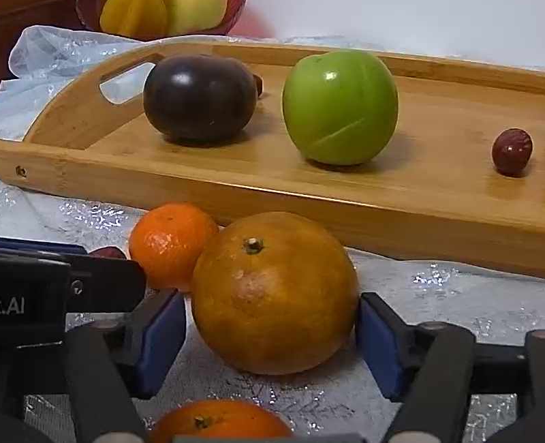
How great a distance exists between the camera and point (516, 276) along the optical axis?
0.184 m

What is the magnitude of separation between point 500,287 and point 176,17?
489 mm

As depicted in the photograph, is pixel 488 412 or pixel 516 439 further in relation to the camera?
pixel 488 412

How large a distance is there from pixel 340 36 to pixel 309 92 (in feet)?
1.688

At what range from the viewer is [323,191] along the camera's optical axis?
0.200m

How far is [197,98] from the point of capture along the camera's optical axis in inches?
10.55

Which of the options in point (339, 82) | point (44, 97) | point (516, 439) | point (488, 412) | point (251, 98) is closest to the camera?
point (516, 439)

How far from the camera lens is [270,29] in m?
0.732

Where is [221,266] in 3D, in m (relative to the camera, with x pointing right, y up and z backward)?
(-0.014, -0.012, -0.135)

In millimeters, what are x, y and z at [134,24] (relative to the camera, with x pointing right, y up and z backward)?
(-158, 222, -531)

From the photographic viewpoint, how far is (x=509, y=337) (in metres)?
0.162

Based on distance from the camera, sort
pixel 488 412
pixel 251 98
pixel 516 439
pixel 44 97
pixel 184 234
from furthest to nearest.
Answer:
pixel 44 97 → pixel 251 98 → pixel 184 234 → pixel 488 412 → pixel 516 439

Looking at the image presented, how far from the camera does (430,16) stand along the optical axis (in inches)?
25.44

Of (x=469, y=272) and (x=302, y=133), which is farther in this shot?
(x=302, y=133)

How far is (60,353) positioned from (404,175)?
198mm

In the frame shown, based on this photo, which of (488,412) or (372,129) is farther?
(372,129)

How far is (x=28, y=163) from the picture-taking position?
9.74 inches

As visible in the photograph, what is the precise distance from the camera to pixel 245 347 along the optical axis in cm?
12.9

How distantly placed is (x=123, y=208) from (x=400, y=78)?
0.865 ft

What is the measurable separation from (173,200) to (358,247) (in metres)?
0.084

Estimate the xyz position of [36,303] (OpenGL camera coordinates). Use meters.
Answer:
(-0.050, -0.018, -0.099)

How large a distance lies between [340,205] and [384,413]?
0.271 feet

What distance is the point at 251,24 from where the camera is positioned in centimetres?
73.7
